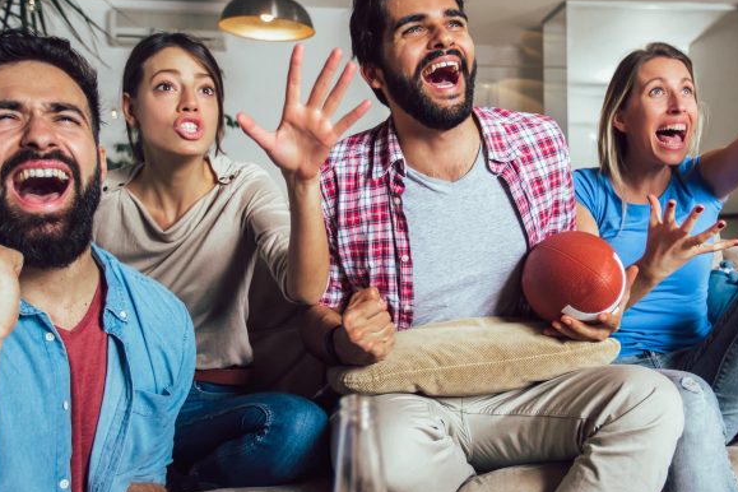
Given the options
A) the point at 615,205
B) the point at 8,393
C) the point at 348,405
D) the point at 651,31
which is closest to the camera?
the point at 348,405

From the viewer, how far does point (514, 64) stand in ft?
23.1

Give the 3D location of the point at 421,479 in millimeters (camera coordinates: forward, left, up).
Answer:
(1290, -99, -434)

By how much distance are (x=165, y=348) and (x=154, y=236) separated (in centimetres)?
62

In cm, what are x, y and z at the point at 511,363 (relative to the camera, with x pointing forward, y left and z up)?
(141, -29, -24)

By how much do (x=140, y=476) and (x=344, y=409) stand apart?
909 mm

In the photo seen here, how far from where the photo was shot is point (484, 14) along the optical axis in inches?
243

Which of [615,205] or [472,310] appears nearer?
[472,310]

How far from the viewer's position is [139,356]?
1.30 m

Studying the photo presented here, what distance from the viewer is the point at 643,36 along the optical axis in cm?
586

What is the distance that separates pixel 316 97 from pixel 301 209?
23 centimetres

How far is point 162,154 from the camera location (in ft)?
6.55

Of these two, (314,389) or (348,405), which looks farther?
(314,389)

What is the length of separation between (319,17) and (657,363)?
5.13 meters

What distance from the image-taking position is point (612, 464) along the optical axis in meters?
1.26

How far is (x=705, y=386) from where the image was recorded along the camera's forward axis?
4.66ft

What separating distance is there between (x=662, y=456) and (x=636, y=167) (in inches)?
38.9

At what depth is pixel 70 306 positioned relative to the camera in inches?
50.6

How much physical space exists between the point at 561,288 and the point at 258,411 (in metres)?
0.69

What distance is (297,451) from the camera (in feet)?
4.82

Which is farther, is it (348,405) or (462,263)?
(462,263)

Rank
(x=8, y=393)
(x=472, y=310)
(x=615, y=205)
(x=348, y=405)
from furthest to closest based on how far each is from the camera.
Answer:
(x=615, y=205) > (x=472, y=310) > (x=8, y=393) > (x=348, y=405)

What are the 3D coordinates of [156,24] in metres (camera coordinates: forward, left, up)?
(6.10, 1.78, 1.86)
